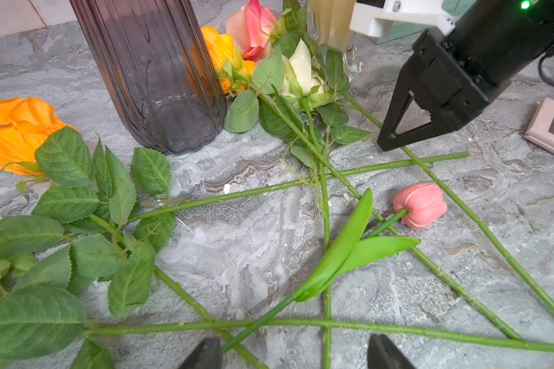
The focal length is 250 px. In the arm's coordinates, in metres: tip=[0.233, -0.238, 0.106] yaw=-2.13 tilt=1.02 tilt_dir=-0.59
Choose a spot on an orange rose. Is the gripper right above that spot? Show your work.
Orange rose: pixel (14, 126)
Where the gripper would land: (287, 354)
Gap right in the picture ≈ -0.219 m
Gap up in the picture ≈ 0.146 m
Picture right, in the arm's axes = (cos(yaw), sin(yaw)) = (cos(-2.13), sin(-2.13)) = (-0.531, -0.848)
Picture up, in the arm's axes = (-sin(yaw), cos(yaw)) = (0.848, -0.531)
Move = gap right × picture right + gap up × picture up = -0.219 × (-0.531, -0.848) + 0.146 × (0.848, -0.531) = (0.240, 0.108) m
Goal = tip + move = (0.233, -0.238) + (0.240, 0.108) = (0.473, -0.130) m
Distance to move = √(0.240² + 0.108²) = 0.263 m
Lined up (within 0.02 m)? 0.263 ≥ 0.02, so no
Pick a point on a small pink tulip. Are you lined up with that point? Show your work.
Small pink tulip: pixel (419, 197)
Where the gripper would land: (287, 354)
Gap right in the picture ≈ 0.109 m
Gap up in the picture ≈ 0.106 m
Picture right, in the arm's axes = (cos(yaw), sin(yaw)) = (cos(-2.13), sin(-2.13)) = (-0.531, -0.848)
Picture up, in the arm's axes = (-sin(yaw), cos(yaw)) = (0.848, -0.531)
Move = gap right × picture right + gap up × picture up = 0.109 × (-0.531, -0.848) + 0.106 × (0.848, -0.531) = (0.032, -0.149) m
Goal = tip + move = (0.233, -0.238) + (0.032, -0.149) = (0.265, -0.387) m
Distance to move = √(0.032² + (-0.149)²) = 0.152 m
Lined up (within 0.02 m)? 0.152 ≥ 0.02, so no
